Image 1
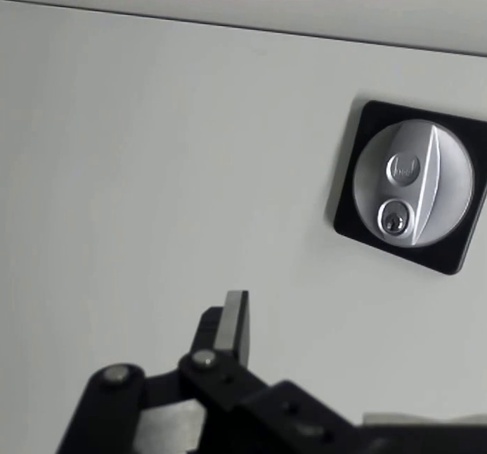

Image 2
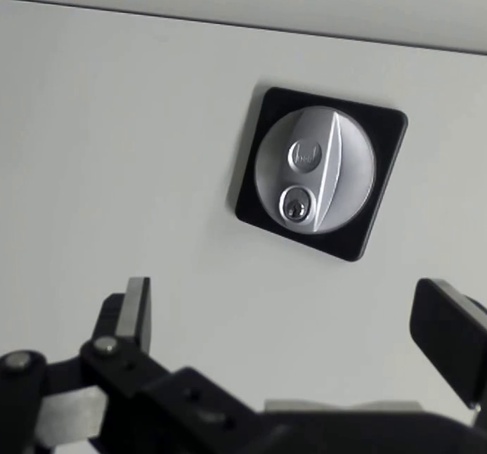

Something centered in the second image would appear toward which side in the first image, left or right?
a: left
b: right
b
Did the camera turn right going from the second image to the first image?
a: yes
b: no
b
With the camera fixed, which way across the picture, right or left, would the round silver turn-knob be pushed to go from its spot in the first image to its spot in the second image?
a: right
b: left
b
